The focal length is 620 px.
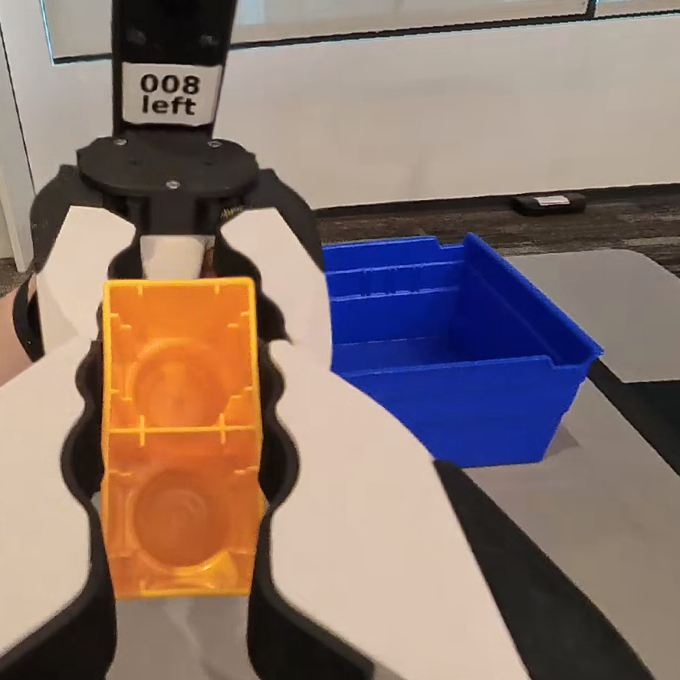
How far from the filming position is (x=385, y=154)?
3.028m

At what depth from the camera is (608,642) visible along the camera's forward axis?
0.246 feet

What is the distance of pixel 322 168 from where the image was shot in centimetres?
298.9

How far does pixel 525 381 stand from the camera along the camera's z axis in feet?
1.455

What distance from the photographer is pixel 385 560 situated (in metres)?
0.079

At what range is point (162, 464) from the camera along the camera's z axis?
0.393ft

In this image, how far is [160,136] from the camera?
0.259 m

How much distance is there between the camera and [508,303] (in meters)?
0.553

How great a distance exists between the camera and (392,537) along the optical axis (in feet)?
0.273

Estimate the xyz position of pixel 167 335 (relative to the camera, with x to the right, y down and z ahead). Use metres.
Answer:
(-0.038, -0.001, 0.127)

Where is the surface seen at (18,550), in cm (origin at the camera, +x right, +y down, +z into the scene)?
(-4.0, 2.7, 6.9)
